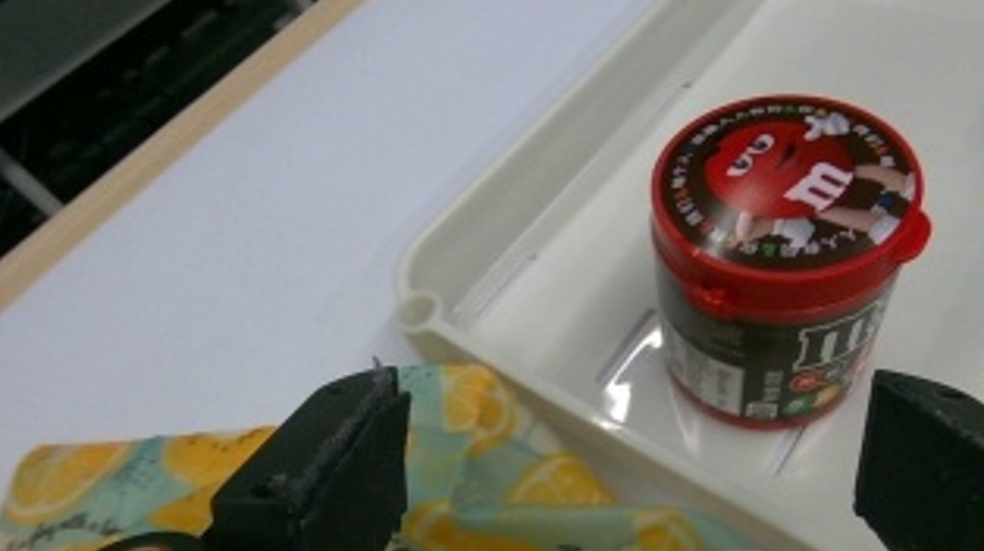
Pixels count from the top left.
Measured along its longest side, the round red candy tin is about 9.1 centimeters.
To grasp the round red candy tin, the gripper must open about 5.7 centimeters.
